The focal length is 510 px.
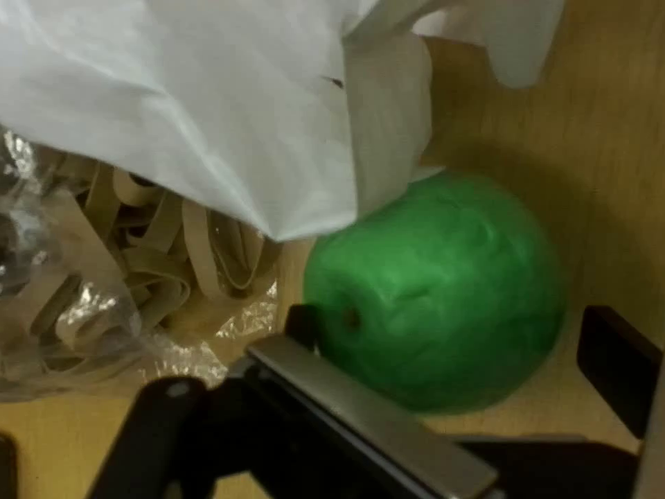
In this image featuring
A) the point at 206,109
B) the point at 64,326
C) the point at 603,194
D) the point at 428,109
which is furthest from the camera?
the point at 64,326

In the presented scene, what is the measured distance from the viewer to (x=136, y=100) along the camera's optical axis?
11.8 cm

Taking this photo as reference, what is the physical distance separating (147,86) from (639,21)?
159 mm

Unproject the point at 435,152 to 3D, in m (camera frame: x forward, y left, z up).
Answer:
(0.202, -0.041, 0.039)

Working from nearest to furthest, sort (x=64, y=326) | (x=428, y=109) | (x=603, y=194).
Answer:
(x=428, y=109) < (x=603, y=194) < (x=64, y=326)

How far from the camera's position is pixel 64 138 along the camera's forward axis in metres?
0.130

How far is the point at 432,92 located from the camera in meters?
0.199

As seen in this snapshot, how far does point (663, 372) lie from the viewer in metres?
0.115

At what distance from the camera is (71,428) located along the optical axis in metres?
0.313

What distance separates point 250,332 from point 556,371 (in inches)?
5.23

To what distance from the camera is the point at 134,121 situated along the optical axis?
0.398ft

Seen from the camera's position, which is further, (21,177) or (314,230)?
(21,177)

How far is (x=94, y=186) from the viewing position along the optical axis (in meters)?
0.207

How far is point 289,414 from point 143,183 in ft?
0.491

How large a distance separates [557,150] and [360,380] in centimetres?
11.3

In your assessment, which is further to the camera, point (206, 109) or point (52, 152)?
point (52, 152)

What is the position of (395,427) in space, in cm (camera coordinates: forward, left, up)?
(8.5, -1.1, -3.0)

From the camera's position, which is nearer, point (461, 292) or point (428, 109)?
point (461, 292)

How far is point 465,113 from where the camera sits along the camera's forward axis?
0.640 ft

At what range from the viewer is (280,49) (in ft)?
0.413

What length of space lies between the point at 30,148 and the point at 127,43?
11.7cm

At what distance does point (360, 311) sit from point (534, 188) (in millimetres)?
95

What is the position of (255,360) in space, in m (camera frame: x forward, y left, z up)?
(0.116, 0.017, -0.025)
